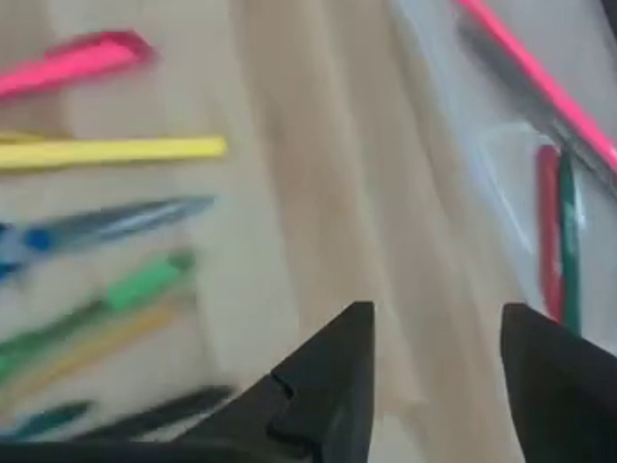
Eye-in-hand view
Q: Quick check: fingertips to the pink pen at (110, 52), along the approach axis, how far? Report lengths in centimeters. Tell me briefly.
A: 18.9 cm ahead.
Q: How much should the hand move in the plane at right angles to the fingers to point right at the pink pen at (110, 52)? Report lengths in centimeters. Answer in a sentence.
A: Move the gripper 14.2 cm to the left and 3.8 cm up.
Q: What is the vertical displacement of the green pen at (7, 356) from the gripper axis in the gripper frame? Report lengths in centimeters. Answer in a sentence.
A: The green pen at (7, 356) is 8.8 cm down.
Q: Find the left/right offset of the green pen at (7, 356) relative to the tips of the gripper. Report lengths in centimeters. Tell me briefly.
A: Estimate: 18.0 cm to the left.
